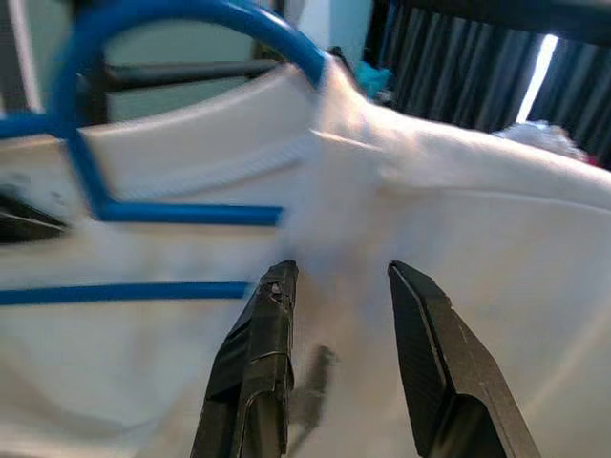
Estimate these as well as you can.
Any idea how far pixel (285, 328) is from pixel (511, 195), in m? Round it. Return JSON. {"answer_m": 0.08}
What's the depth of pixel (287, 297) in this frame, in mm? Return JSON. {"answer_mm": 92}
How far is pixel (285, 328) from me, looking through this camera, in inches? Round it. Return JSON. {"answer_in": 3}
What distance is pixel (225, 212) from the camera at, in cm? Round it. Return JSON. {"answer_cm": 14}
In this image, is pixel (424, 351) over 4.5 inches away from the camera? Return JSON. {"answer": false}
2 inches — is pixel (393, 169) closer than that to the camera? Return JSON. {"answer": false}
